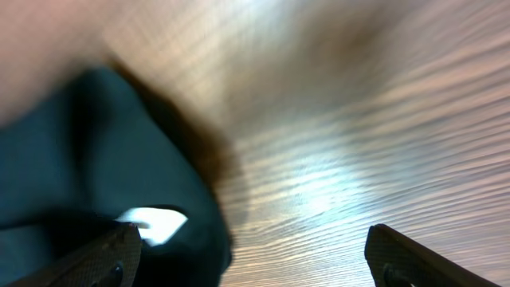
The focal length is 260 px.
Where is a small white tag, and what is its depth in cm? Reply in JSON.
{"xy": [162, 222], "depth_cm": 20.5}
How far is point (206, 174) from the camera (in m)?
0.20
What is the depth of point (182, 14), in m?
0.15
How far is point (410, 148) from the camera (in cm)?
15.7
